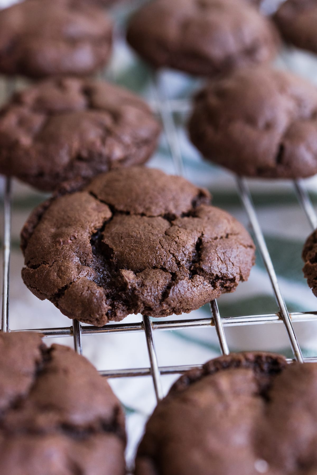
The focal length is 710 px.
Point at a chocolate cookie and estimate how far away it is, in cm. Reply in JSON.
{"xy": [133, 249], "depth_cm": 19.7}
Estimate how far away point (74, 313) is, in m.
0.19
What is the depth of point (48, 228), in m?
0.20
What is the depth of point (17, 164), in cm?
22.9
